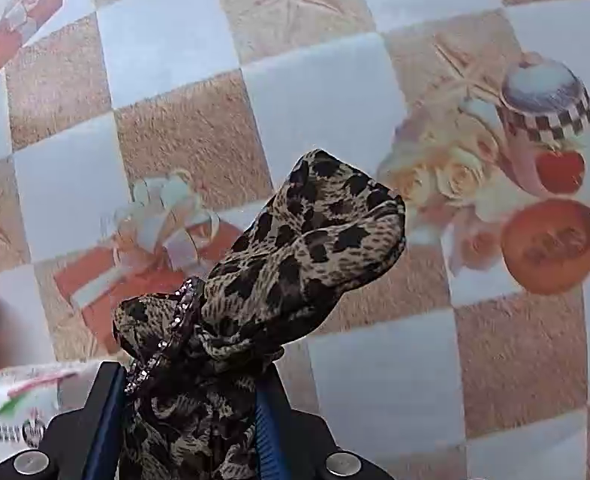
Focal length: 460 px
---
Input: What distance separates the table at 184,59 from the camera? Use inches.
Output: Approximately 8.0 in.
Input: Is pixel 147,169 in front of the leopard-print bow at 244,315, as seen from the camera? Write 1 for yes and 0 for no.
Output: 0
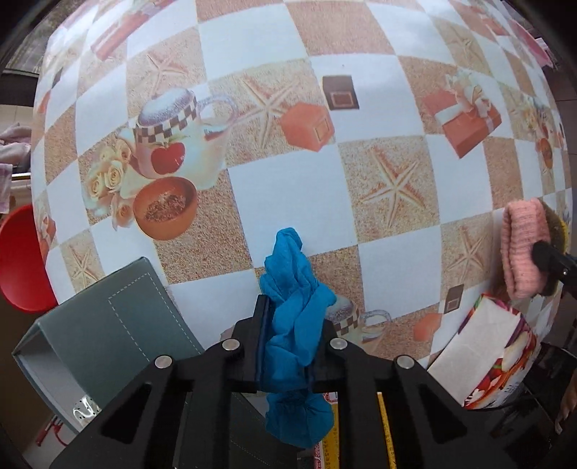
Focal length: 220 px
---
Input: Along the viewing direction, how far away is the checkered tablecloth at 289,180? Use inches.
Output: Maybe 4.8 in.
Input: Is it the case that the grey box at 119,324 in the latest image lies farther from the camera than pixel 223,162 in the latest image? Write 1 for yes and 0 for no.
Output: 0
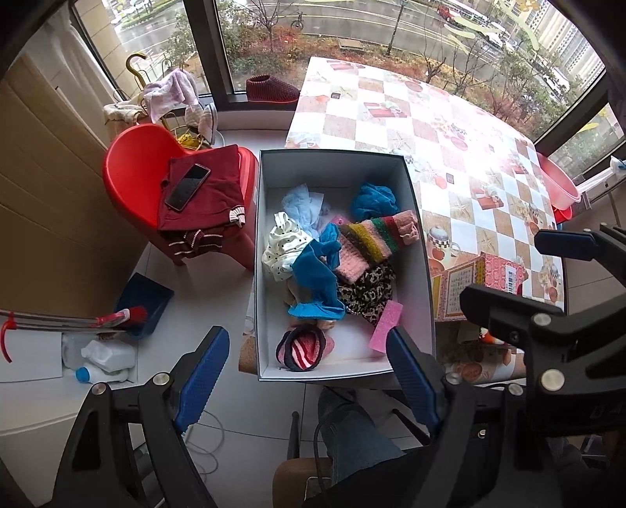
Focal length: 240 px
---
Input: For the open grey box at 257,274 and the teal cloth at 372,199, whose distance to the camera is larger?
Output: The teal cloth is the farther one.
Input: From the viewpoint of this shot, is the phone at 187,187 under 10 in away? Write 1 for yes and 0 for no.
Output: 0
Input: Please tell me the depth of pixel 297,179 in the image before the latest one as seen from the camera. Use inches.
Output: I'd estimate 4.8 in.
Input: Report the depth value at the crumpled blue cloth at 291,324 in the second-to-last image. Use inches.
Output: The camera is 3.4 in from the crumpled blue cloth at 291,324 in the second-to-last image.
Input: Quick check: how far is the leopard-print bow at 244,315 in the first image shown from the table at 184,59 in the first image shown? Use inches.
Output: 6.0 in
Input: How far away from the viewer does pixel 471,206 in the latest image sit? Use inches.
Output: It's roughly 15.7 in from the lens.
